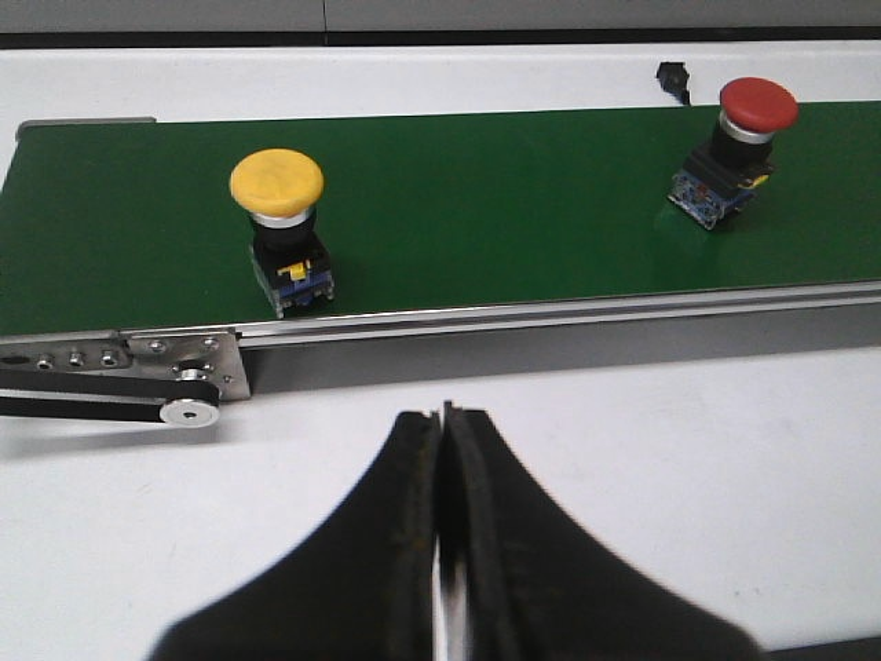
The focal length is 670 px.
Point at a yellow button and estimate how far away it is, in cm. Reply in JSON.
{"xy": [273, 182], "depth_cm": 28.1}
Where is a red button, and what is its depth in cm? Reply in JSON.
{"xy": [757, 103], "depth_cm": 33.2}
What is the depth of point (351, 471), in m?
0.359
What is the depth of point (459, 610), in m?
0.090
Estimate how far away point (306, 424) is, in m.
0.373
